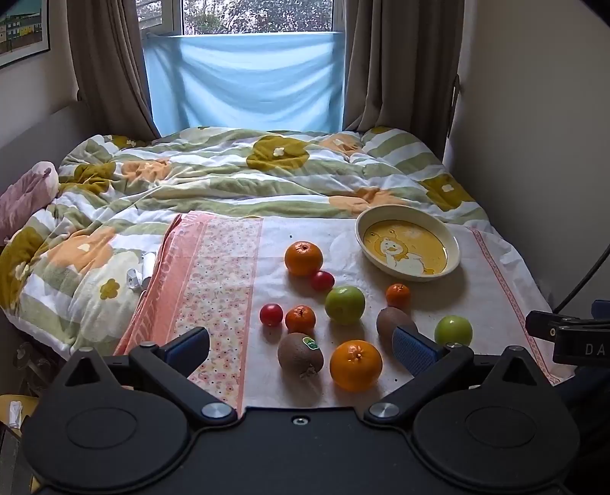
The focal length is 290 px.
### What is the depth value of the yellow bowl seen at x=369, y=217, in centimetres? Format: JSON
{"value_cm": 51.4}

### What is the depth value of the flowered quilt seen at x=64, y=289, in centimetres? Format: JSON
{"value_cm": 58.8}

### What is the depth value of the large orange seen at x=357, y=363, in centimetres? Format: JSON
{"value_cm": 28.7}

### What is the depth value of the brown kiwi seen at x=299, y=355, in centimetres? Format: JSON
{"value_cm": 30.2}

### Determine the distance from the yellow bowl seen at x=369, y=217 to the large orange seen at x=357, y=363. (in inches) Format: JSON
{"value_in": 12.0}

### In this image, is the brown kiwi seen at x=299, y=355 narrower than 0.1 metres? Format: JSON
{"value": true}

